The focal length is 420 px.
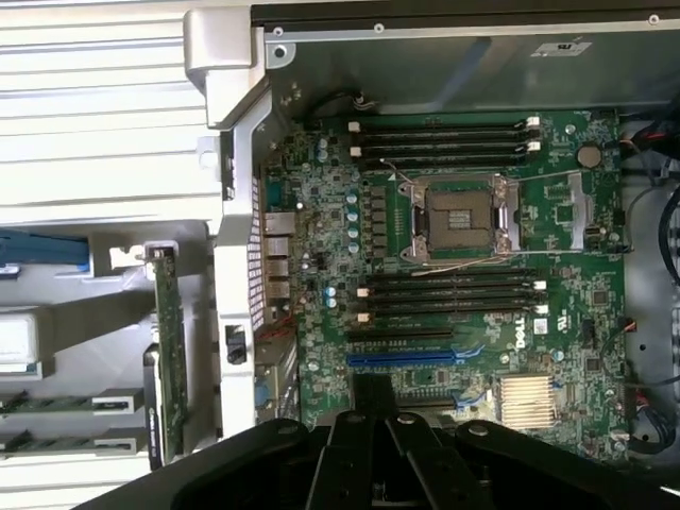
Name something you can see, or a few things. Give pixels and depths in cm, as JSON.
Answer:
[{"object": "ram", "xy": [48, 404], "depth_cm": 36.8}, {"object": "upright green expansion card", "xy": [168, 350], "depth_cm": 31.3}, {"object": "green motherboard", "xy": [318, 266], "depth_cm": 35.4}]

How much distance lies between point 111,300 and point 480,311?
0.992 ft

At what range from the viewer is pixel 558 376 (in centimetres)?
35.8

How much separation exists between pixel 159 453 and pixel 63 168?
0.885 ft

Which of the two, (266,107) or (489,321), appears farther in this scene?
(489,321)

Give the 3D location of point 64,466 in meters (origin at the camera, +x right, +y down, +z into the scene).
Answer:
(-0.255, 0.192, 0.383)

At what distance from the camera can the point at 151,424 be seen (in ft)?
0.987

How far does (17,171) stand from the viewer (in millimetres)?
382

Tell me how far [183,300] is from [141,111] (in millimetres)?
178

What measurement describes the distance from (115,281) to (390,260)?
24.4 cm

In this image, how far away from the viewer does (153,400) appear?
301 millimetres

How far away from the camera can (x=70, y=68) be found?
382 mm

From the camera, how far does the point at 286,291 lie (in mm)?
344

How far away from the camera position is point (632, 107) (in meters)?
0.347

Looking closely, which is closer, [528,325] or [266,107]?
[266,107]

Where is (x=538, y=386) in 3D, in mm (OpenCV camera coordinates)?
(169, 108, 353)

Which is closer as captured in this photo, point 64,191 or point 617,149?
point 617,149

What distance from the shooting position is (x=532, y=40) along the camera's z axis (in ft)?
0.719
